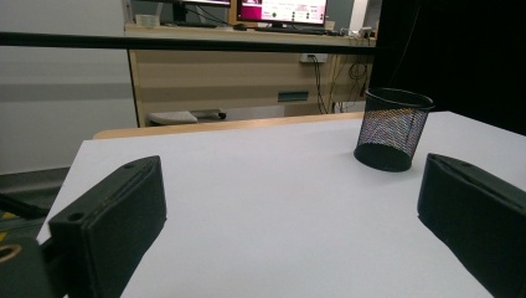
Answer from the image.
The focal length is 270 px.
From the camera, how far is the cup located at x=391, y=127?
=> Depth: 35.3 cm.
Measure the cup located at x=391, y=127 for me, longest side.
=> About 12.7 cm.
